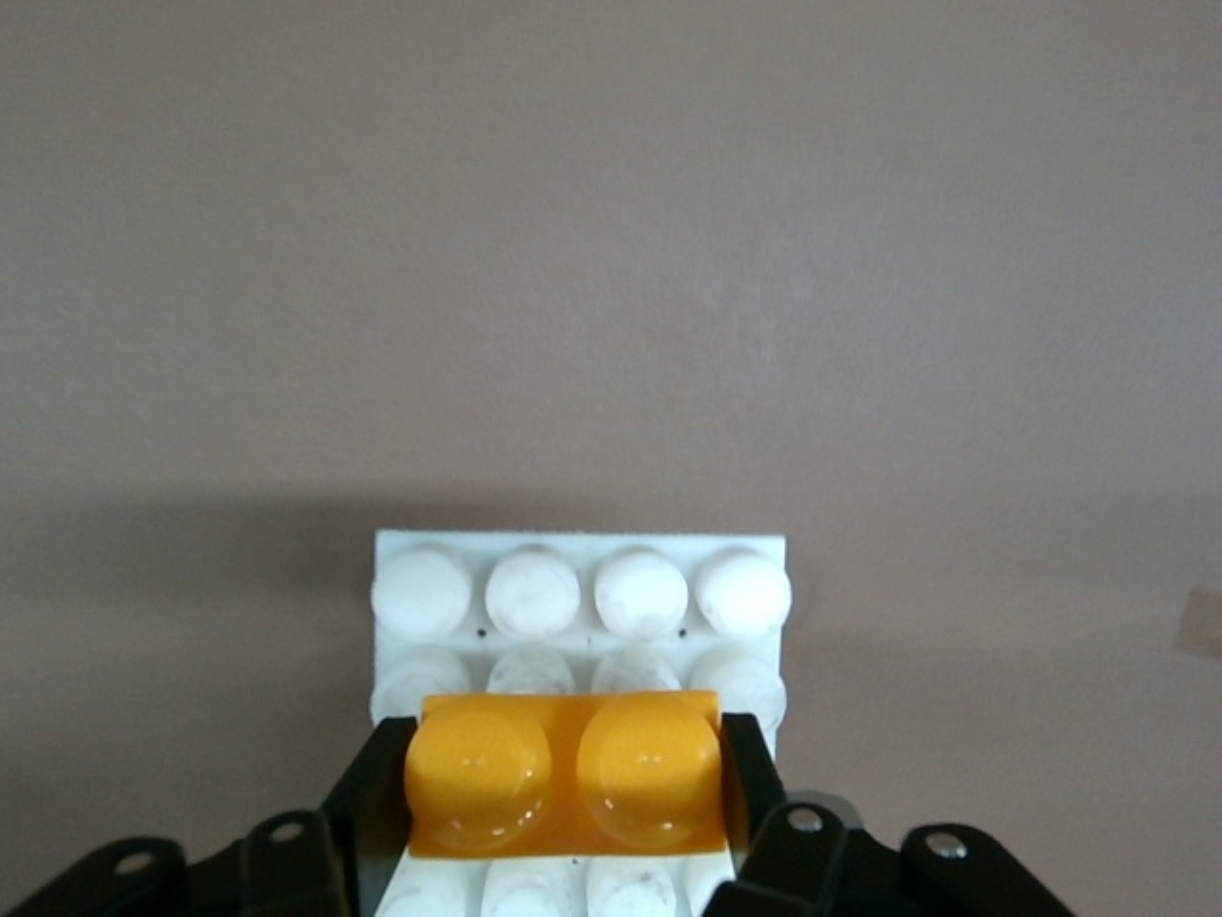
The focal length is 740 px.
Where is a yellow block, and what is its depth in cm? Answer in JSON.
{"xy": [510, 774], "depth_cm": 13.2}
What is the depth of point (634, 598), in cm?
21.4
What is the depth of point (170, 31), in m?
0.211
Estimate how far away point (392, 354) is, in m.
0.222
